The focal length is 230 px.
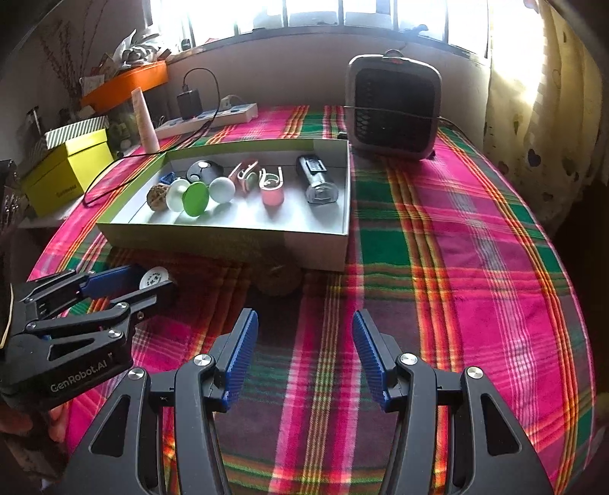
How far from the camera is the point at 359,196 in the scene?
0.21 m

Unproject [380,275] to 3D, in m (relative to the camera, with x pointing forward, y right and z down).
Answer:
(0.156, 0.054, 0.014)

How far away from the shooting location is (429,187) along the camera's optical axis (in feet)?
0.74

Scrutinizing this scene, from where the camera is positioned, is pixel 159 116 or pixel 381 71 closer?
pixel 381 71

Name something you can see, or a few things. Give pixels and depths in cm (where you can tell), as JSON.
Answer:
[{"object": "yellow box", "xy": [69, 171]}, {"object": "jar", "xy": [153, 279], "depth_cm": 14.2}, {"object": "loose walnut", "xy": [276, 280], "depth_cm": 13.7}]

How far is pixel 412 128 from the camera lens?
225 mm

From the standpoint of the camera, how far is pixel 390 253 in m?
0.17

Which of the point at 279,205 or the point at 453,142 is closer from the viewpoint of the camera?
the point at 279,205

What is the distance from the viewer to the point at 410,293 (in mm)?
144

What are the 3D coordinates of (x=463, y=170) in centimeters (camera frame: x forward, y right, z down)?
(25.6, 22.5, -11.8)

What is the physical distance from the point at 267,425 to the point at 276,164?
0.25 meters

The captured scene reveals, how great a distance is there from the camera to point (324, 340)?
0.13 m

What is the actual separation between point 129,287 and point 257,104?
58.8cm

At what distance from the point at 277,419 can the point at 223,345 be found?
5.6 cm

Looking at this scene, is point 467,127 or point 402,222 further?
point 467,127

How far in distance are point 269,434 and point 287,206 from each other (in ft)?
0.58

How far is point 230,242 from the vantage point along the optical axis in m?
0.15

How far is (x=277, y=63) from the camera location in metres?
0.45
